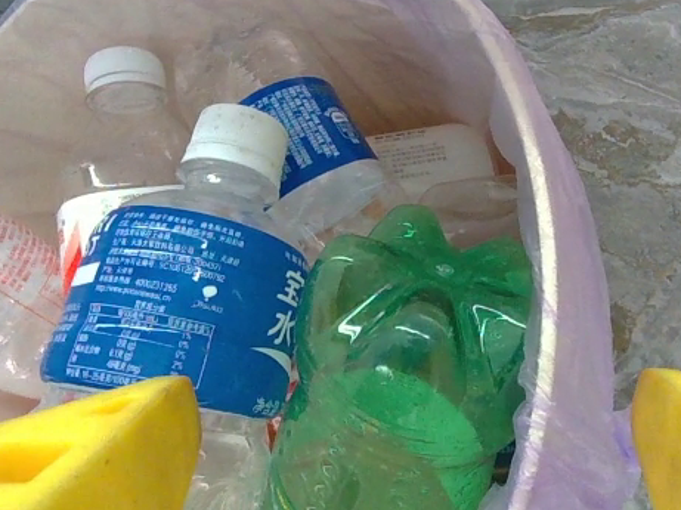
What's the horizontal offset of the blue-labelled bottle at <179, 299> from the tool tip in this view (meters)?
From here, 0.057 meters left.
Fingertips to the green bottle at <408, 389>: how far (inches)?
Looks like 1.1 inches.
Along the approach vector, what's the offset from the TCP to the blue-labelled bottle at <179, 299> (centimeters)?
I'd say 4.5 centimeters.
